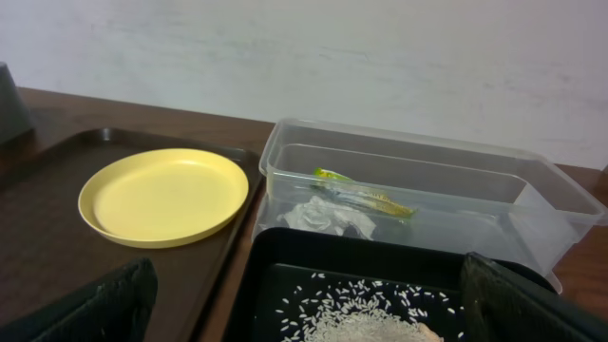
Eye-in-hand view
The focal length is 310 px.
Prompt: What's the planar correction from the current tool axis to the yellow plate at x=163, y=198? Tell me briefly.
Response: It's 6.7 inches left and 4.6 inches down.

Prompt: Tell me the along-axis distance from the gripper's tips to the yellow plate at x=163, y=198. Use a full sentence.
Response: Measured along the approach axis, the fingertips are short of the yellow plate by 10.0 inches.

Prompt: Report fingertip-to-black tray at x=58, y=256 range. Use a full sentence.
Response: From the fingertips, the distance to the black tray at x=58, y=256 comes to 12.0 inches.

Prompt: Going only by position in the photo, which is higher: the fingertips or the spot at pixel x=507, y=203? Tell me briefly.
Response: The spot at pixel x=507, y=203 is higher in the photo.

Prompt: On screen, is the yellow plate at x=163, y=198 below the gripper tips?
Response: No.

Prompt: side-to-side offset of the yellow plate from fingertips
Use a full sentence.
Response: Laterally, the yellow plate lies away from the gripper tips by 6.7 inches left.

